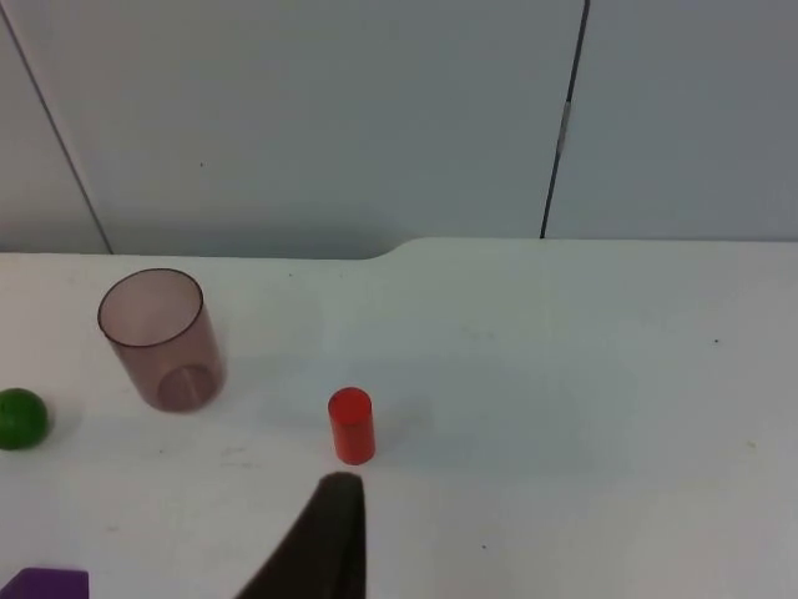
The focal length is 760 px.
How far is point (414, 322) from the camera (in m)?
0.634
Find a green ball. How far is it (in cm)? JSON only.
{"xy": [23, 411], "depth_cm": 54.1}
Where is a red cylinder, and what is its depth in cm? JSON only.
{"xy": [350, 404], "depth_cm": 51.0}
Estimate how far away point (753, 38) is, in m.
0.526
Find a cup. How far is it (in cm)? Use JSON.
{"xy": [153, 318], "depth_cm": 55.6}
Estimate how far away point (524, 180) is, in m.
0.639
